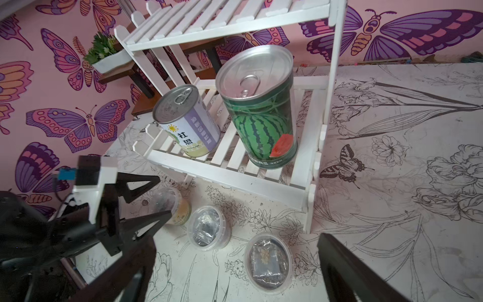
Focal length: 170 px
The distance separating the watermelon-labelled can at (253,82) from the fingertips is twelve centimetres.
